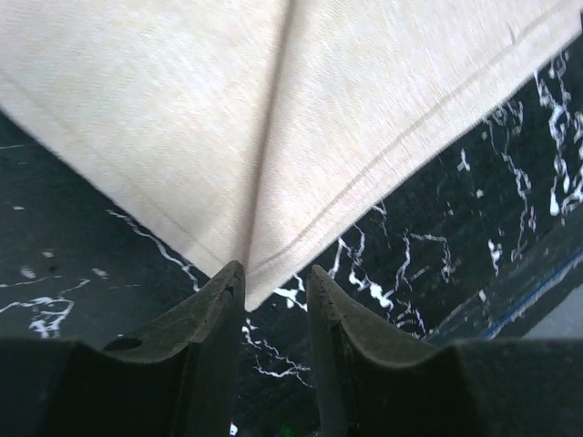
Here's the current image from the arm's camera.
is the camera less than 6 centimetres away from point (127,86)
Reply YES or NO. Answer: NO
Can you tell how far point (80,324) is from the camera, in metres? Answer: Somewhere near 0.183 metres.
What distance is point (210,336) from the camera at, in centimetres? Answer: The depth is 8.1 centimetres.
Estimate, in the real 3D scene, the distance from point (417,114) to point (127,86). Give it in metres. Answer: Best guess: 0.144 metres.
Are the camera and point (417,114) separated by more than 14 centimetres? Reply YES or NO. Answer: YES
